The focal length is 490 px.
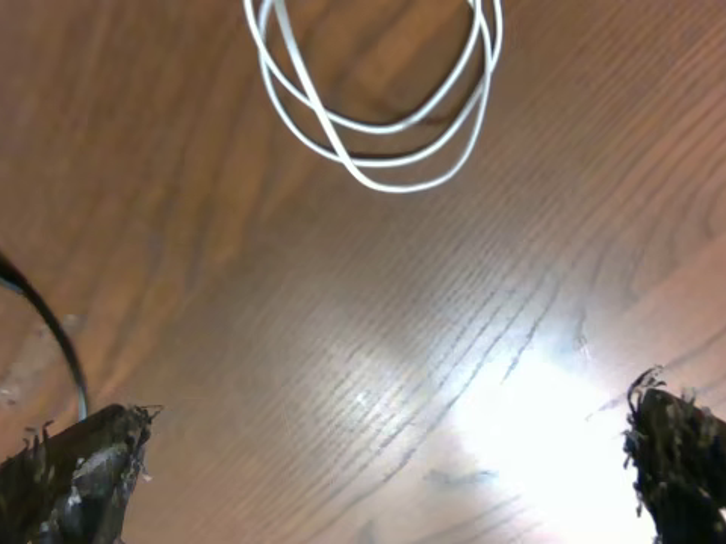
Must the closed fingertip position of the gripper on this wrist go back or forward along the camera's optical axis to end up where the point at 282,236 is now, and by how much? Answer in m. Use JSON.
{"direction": "forward", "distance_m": 0.169}

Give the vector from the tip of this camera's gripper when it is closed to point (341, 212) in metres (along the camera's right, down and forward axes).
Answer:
(-0.013, -0.066, 0.164)

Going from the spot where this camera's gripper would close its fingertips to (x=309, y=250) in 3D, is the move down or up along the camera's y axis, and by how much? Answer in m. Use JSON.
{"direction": "up", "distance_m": 0.046}

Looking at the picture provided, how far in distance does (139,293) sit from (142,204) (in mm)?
51

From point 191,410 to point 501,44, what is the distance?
0.873 feet

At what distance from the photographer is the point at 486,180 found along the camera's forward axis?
9.92 inches

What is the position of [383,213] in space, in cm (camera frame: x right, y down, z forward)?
(1.1, -3.1, 25.8)

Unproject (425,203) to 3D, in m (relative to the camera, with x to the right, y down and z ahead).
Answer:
(0.033, -0.036, 0.256)

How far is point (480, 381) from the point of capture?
0.950 feet

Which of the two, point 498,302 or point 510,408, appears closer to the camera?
point 498,302

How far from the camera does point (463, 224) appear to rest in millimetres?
260

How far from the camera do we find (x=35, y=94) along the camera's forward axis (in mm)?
242

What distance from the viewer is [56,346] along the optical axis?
28.7 cm

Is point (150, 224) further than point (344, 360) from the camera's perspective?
No

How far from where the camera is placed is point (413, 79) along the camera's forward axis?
0.237m

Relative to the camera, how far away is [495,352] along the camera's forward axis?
0.930 feet

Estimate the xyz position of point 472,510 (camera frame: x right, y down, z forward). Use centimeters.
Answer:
(7.3, 15.7, 32.1)

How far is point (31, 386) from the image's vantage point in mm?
296

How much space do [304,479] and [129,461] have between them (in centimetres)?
24.4

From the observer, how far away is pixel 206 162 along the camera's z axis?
251mm

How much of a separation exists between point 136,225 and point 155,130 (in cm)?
5.2

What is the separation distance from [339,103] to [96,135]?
12.4 cm

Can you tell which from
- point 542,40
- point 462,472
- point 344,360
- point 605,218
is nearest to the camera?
point 542,40

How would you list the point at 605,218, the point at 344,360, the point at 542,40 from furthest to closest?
1. the point at 344,360
2. the point at 605,218
3. the point at 542,40

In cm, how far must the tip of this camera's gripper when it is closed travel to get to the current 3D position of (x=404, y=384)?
20.0

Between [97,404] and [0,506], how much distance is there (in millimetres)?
266

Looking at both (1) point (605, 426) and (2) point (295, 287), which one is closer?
(2) point (295, 287)
